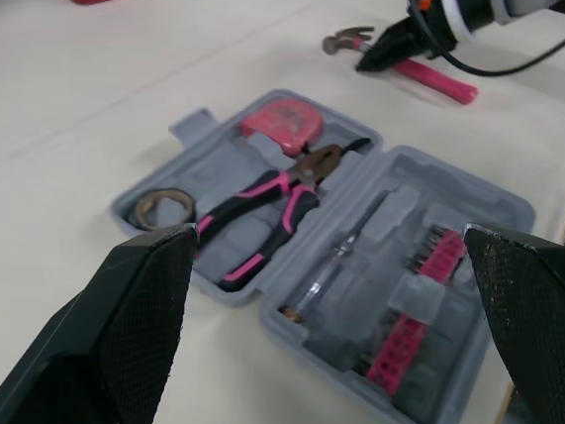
> Work out how far the brownish tape roll seen at [163, 205] is from the camera's viewpoint. Measure in centimetres.
29 cm.
> Give the depth of the pink tape measure seen at [284, 122] relative to the camera. Measure in centimetres.
34 cm.
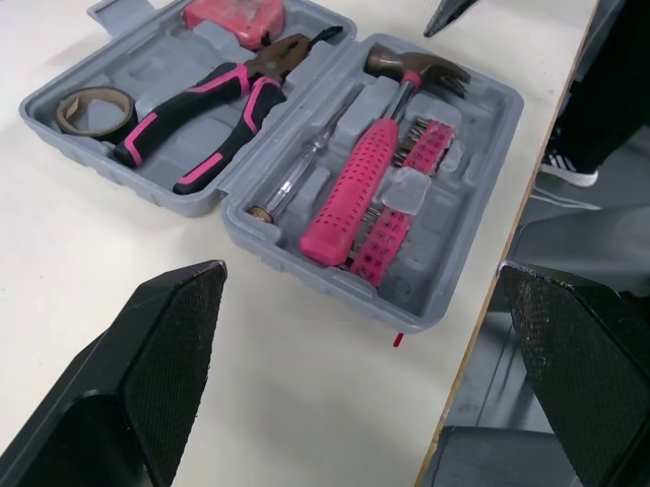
> Work out how far the spot at pixel [70, 285] is from the camera's viewpoint. Measure in centimetres.
19 cm.
> Give the depth of the spot at pixel [210, 64] relative to the camera. Measure in centimetres.
27 cm.
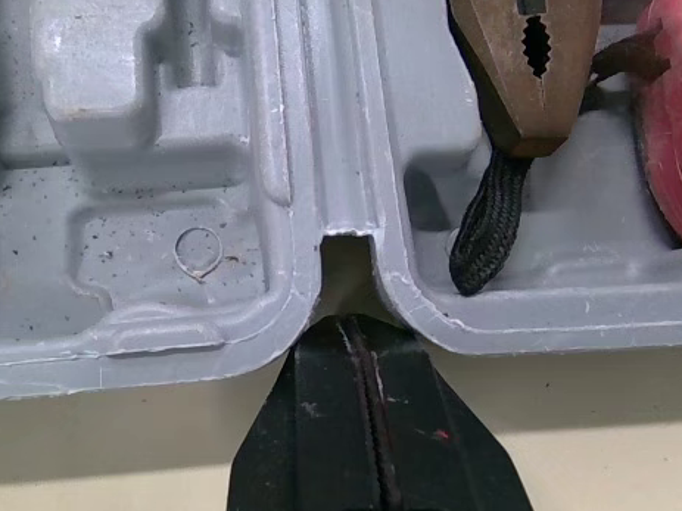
> Work out how far the spot at pixel [47, 224] is from the camera's viewpoint. Measure in centimetres.
9 cm.
> Give the depth of the spot at pixel [441, 301] relative to the camera. Measure in centimetres.
8 cm.
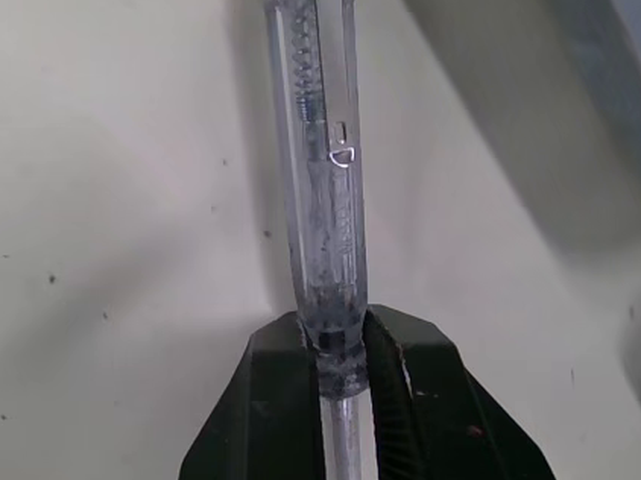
> Work out how far the tester screwdriver seen at [318, 158] is from the camera's viewpoint. Measure in centimetres.
8 cm.
> Give the depth of the spot at pixel [498, 137] relative to the camera. Measure in centimetres.
9 cm.
